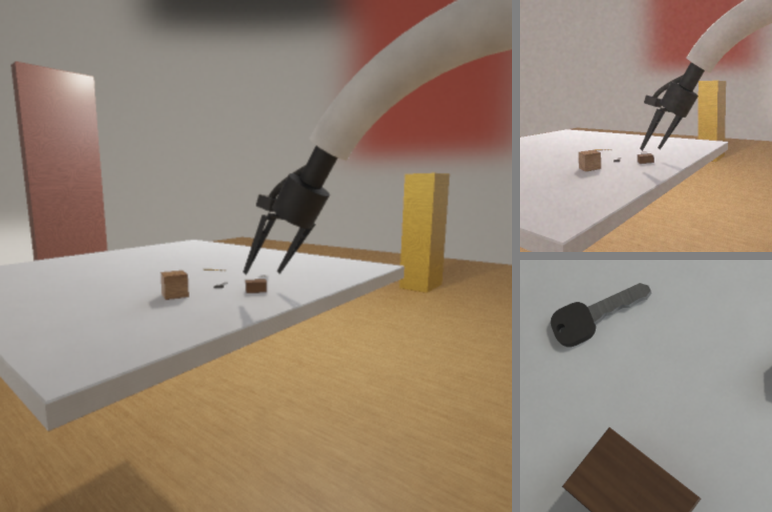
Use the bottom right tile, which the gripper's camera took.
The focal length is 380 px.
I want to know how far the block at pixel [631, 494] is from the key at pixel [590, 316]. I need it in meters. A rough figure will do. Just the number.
0.08

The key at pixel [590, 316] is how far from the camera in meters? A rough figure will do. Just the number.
0.17

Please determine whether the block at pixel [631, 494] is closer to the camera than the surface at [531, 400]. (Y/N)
Y

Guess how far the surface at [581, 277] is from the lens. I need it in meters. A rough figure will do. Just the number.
0.18

